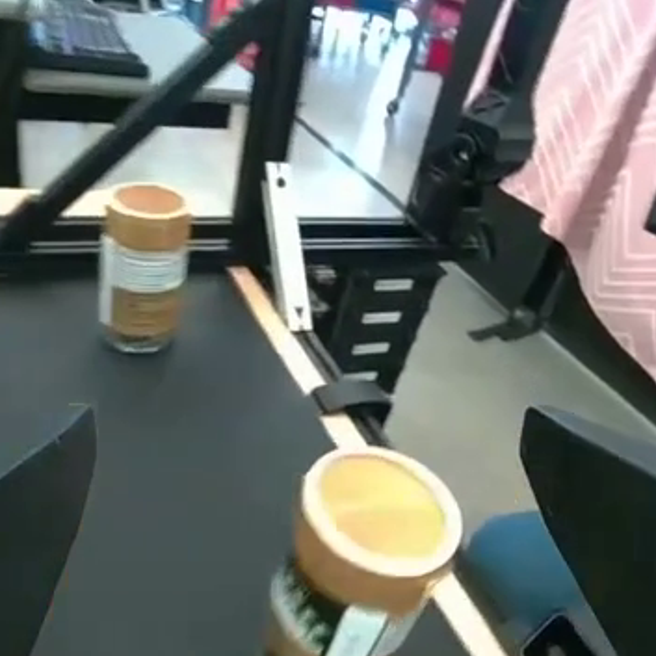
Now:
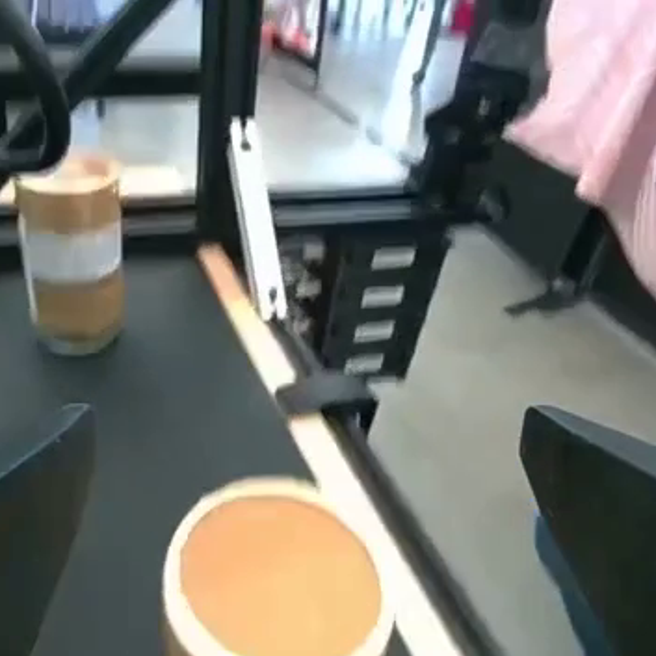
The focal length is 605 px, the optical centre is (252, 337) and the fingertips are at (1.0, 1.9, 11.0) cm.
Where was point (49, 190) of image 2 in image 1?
[133, 213]
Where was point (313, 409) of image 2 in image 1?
[340, 409]
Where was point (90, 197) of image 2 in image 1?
[168, 222]
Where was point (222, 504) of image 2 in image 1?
[328, 468]
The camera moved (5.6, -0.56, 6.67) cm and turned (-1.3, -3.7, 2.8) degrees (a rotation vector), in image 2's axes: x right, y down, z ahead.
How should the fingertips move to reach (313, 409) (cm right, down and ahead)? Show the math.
Match in image 1: (340, 409)
Lens distortion: small
Corrected for the turn = (340, 409) rotated by (1.3, 3.7, -2.8) degrees = (383, 390)
Parallax in x = 383 - 313 = 70 px
Pixels from centre = 383 - 252 = 131 px
Depth = (focal length * move right - pixels from centre * move ahead) / parallax = (605 * 5.6 - 131 * 6.67) / 70 = (3388 - 873.77) / 70 = 2514.23 / 70 = 35.9 cm
Right of the camera = (x - centre x) * depth / focal length = (313 - 252) * 35.9 / 605 = 3.6 cm
Down from the camera = (y - centre y) * depth / focal length = (409 - 337) * 35.9 / 605 = 4.3 cm
Offset = (right, down, depth) - fingertips = (3.6, 4.3, 35.9) - (1.0, 1.9, 11.0) = (2.6, 2.4, 24.9) cm
Would the fingertips close on that exact spot? no
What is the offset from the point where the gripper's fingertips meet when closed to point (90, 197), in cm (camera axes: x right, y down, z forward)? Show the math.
Match in image 1: (168, 222)
Lens distortion: small
Corrected for the turn = (168, 222) rotated by (1.3, 3.7, -2.8) degrees = (201, 212)
Parallax in x = 201 - 90 = 111 px
Pixels from centre = 201 - 252 = -51 px
Depth = (focal length * move right - pixels from centre * move ahead) / parallax = (605 * 5.6 - (-51) * 6.67) / 111 = (3388 - (-340.17)) / 111 = 3728.17 / 111 = 33.6 cm
Right of the camera = (x - centre x) * depth / focal length = (90 - 252) * 33.6 / 605 = -9.0 cm
Down from the camera = (y - centre y) * depth / focal length = (197 - 337) * 33.6 / 605 = -7.8 cm
Offset = (right, down, depth) - fingertips = (-9.0, -7.8, 33.6) - (1.0, 1.9, 11.0) = (-10.0, -9.7, 22.6) cm
Would the fingertips close on that exact spot? no
